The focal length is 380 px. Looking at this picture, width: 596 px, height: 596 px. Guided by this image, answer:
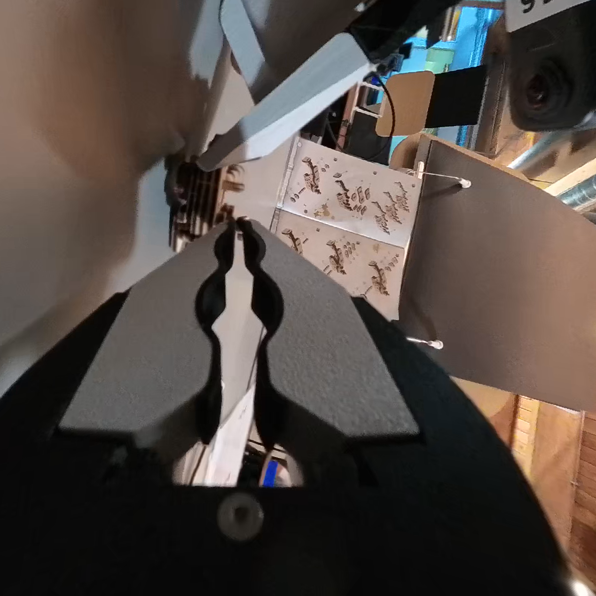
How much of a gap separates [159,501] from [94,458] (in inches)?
0.60

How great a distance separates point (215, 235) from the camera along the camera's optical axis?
11.5 cm

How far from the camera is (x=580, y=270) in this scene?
0.656 meters

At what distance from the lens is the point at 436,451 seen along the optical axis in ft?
0.227

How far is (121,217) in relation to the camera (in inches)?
4.70

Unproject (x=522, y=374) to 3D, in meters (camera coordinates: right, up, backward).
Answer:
(0.293, -0.096, -0.585)

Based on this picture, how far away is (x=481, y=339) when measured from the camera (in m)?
0.544

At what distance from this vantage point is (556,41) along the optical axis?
166 millimetres

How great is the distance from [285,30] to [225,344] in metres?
0.263

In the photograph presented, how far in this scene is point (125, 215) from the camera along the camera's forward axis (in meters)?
0.121

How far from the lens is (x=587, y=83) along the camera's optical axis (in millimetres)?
164

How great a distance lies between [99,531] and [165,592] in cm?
1.1

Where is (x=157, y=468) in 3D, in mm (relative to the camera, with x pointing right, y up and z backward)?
(-23, -26, -59)

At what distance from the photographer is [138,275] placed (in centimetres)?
14.2

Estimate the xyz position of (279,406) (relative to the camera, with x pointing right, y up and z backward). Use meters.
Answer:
(-0.005, -0.020, -0.073)
